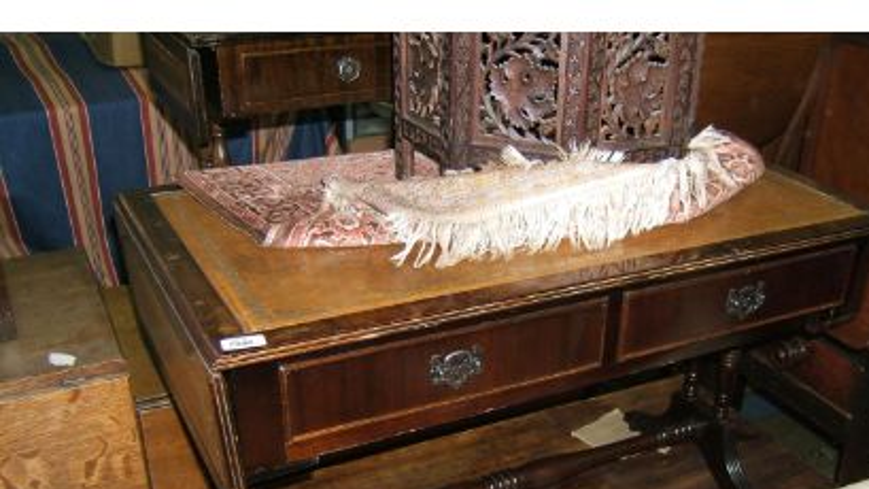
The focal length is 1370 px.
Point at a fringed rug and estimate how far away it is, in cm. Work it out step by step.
Pixel: (551, 200)
Edge pixels: (334, 209), (759, 175)
Size in pixels = √((759 − 334)² + (209 − 175)²) = 426 px
Real size ≈ 55.5 cm
Depth = focal length × real size / size in pixels = 1370 × 55.5 / 426 = 178.5 cm
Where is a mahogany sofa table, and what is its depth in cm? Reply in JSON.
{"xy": [468, 349], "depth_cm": 168.4}
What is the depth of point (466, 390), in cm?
171.8
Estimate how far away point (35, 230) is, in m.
2.52
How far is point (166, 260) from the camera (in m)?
1.72
